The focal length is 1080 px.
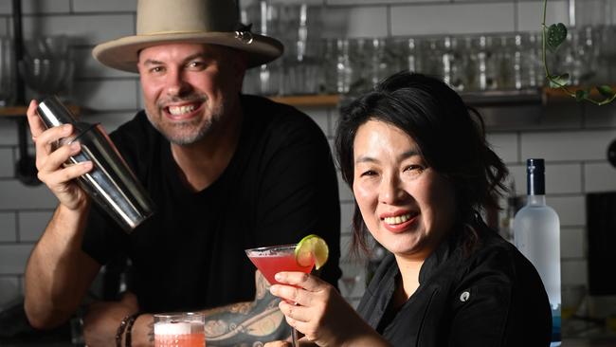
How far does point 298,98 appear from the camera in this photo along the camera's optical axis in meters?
3.94

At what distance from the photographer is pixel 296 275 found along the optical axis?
150 centimetres

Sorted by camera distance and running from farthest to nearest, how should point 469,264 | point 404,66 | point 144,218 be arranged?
point 404,66 → point 144,218 → point 469,264

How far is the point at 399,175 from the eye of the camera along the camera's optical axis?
1.75 meters

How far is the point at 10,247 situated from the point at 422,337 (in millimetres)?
2869

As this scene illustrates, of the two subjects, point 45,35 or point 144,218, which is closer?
point 144,218

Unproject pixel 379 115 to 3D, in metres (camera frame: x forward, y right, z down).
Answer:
(1.79, 0.12, -0.10)

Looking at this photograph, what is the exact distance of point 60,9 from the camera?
4.20 meters

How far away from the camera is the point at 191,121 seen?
8.81ft

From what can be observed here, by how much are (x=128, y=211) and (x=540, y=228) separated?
2.83 ft

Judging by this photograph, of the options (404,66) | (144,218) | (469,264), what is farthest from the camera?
(404,66)

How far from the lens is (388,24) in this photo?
4172 mm

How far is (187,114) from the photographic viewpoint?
2676mm

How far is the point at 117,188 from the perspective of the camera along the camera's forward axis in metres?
2.31

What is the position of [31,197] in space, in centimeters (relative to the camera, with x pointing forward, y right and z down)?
(420, -108, 9)

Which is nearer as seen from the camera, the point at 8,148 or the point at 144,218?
the point at 144,218

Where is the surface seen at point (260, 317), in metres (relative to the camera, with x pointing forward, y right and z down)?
(2.48, -0.11, 0.33)

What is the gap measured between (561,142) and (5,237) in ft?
7.18

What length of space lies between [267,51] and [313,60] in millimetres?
1080

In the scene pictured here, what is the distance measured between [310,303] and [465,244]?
358 mm

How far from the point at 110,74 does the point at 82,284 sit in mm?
1580

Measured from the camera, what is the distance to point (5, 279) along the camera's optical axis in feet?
13.8

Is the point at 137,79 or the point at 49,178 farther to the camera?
the point at 137,79
